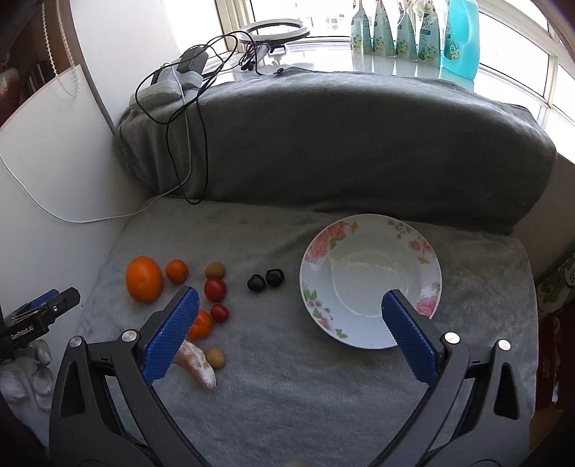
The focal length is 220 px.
farther one between the spot at pixel (465, 199) and the spot at pixel (227, 189) ... the spot at pixel (227, 189)
3D dist the spot at pixel (465, 199) to the rolled grey blanket at (341, 143) ... 21.7 centimetres
measured distance the big orange at (143, 278) to the small mandarin at (176, 271) ... 5.6 centimetres
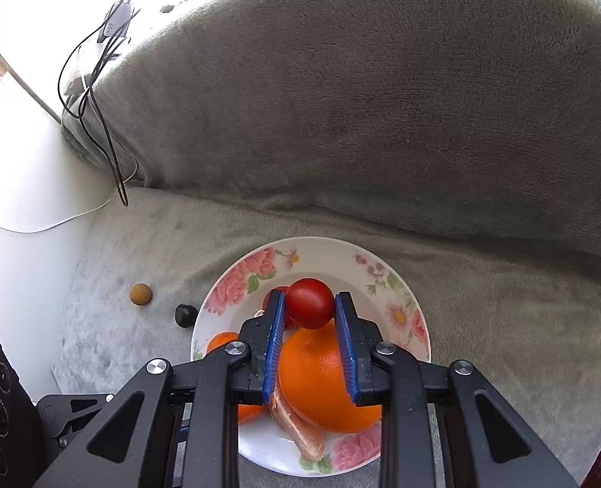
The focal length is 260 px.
farther one between the dark fruit at (185, 315) and the floral plate at (372, 257) ... the dark fruit
3D dist the dark fruit at (185, 315) to the red cherry tomato at (309, 302) ... 16.5 centimetres
measured distance the spot at pixel (375, 134) to the floral plate at (372, 257) ... 8.1 centimetres
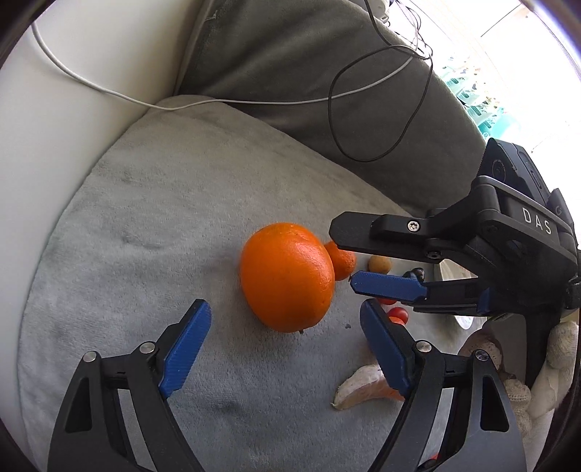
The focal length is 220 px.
farther one between the plate at (449, 271) and the grey blanket at (163, 218) ... the plate
3D dist the peeled citrus segment at (363, 390) to the spot at pixel (376, 135) ... 30.1 centimetres
measured distance the grey blanket at (163, 218) to the plate at (449, 271) ... 46.0 centimetres
